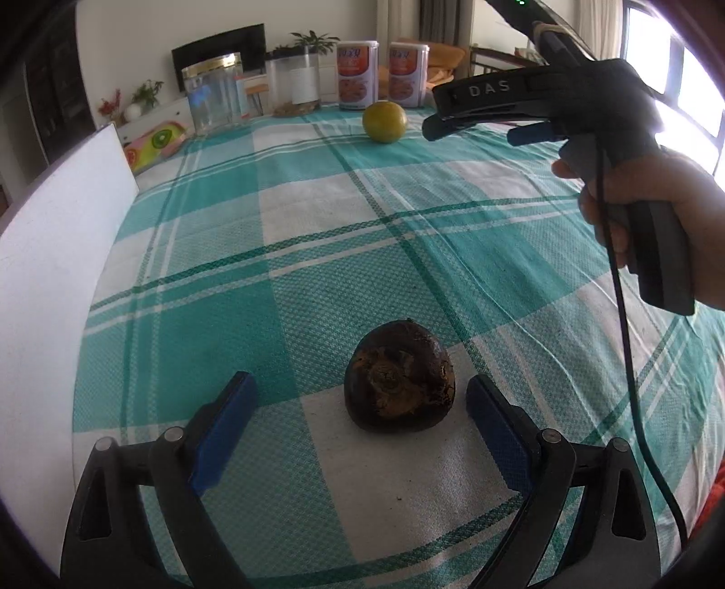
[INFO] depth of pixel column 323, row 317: 13.5 centimeters
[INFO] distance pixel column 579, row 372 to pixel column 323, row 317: 14.0 centimeters
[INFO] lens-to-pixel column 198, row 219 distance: 19.1 centimeters
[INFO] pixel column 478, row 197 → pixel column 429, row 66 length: 214.4 centimeters
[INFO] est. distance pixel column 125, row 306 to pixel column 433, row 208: 22.8 centimeters
